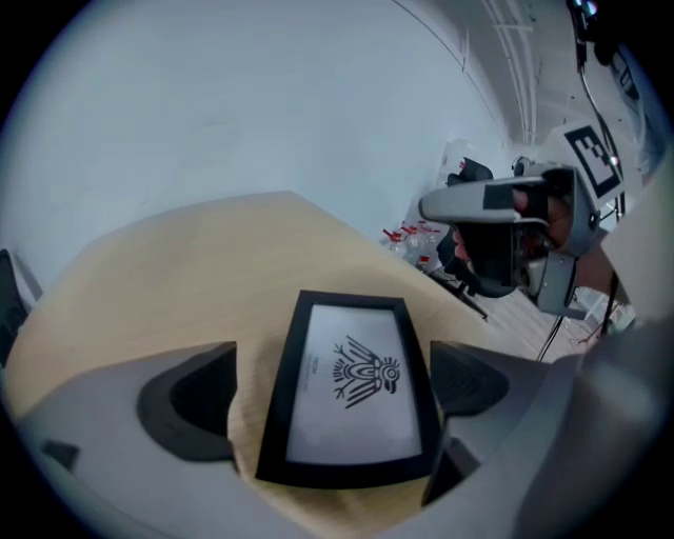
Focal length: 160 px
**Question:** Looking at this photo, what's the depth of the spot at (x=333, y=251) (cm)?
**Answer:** Around 27.3cm.

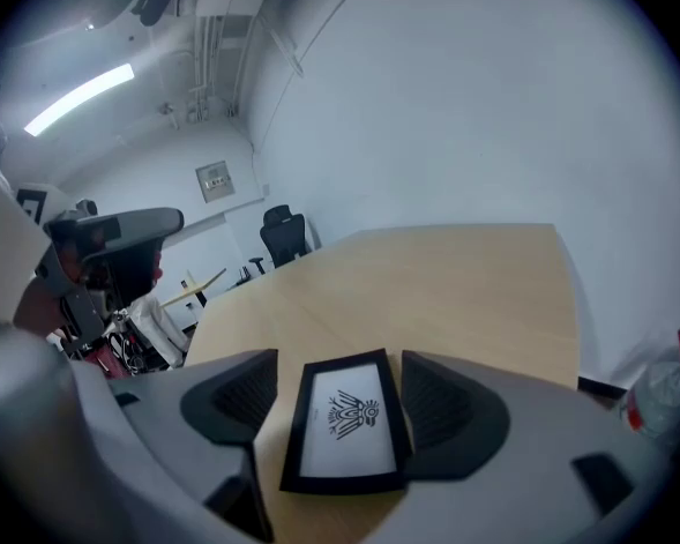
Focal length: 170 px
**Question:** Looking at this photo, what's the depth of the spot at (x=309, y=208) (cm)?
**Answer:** Around 143.9cm.

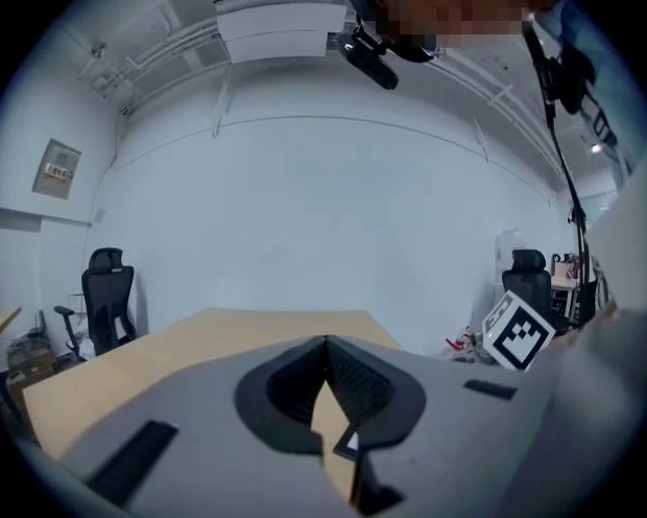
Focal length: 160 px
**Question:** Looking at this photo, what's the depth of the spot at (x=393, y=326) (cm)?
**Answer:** Around 83.8cm.

